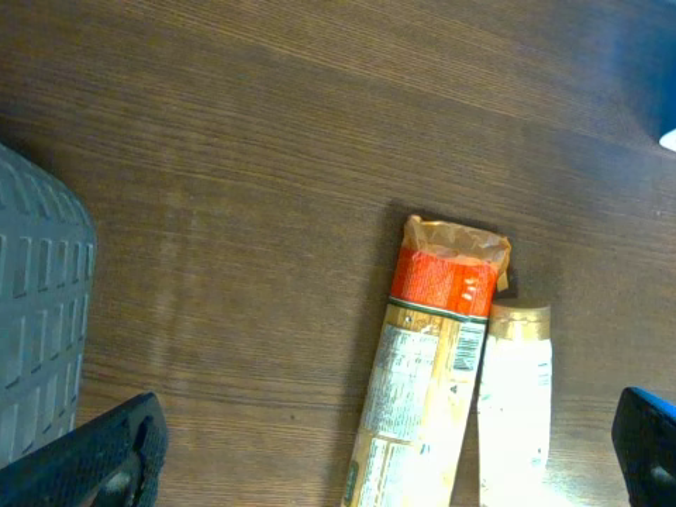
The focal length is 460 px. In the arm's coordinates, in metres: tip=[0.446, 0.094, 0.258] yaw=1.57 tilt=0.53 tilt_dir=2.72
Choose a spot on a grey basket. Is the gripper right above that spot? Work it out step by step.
Grey basket: at (17, 230)
Where the gripper would land: (311, 304)
Gap right in the picture ≈ -0.130 m
Gap up in the picture ≈ 0.044 m
Picture right, in the arm's axes = (cos(yaw), sin(yaw)) = (cos(1.57), sin(1.57)) = (0.001, 1.000)
Picture up, in the arm's axes = (-sin(yaw), cos(yaw)) = (-1.000, 0.001)
Move = gap right · picture right + gap up · picture up = -0.130 · (0.001, 1.000) + 0.044 · (-1.000, 0.001) = (-0.044, -0.130) m
Goal = tip + move = (0.446, 0.094) + (-0.044, -0.130) = (0.402, -0.036) m
Distance to move = √((-0.044)² + (-0.130)²) = 0.137 m
Lined up (within 0.02 m)? 0.137 ≥ 0.02, so no
